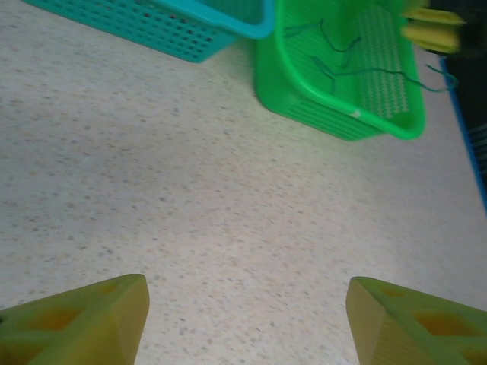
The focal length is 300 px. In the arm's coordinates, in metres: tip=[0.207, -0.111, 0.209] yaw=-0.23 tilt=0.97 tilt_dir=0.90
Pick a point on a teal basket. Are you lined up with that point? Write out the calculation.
Teal basket: at (188, 30)
Going straight down, the gripper lands at: (126, 292)
Gap right in the picture: about 0.010 m
Gap up in the picture: about 0.244 m
Picture right, in the arm's axes = (cos(yaw), sin(yaw)) = (cos(-0.23), sin(-0.23)) = (0.974, -0.228)
Picture up, in the arm's axes = (-sin(yaw), cos(yaw)) = (0.228, 0.974)
Move = gap right * picture right + gap up * picture up = 0.010 * (0.974, -0.228) + 0.244 * (0.228, 0.974) = (0.065, 0.235) m
New position = tip + move = (0.207, -0.111) + (0.065, 0.235) = (0.272, 0.124) m
Length of the move = sqrt(0.065^2 + 0.235^2) = 0.244 m
Lined up (within 0.02 m)? 0.244 >= 0.02, so no
